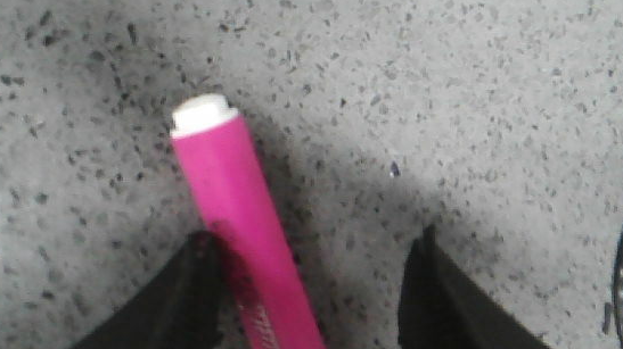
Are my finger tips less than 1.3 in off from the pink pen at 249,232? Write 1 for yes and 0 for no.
1
